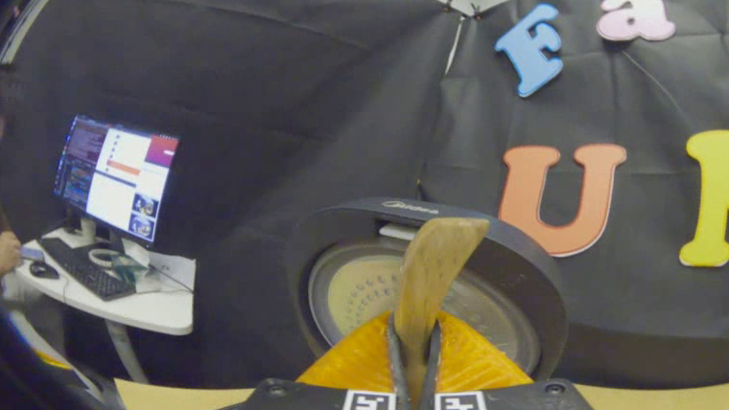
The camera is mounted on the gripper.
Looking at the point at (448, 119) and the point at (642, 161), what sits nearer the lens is the point at (642, 161).
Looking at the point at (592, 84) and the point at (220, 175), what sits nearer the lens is the point at (592, 84).
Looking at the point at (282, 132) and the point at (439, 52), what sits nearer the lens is the point at (282, 132).
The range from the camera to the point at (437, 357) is 94 millimetres.
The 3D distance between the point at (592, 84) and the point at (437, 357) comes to 862 millimetres.
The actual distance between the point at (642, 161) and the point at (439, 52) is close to 885 millimetres.
